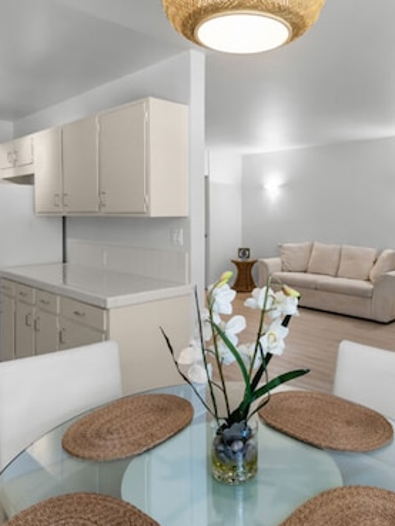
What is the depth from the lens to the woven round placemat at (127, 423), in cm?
130.9
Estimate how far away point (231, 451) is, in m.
1.072
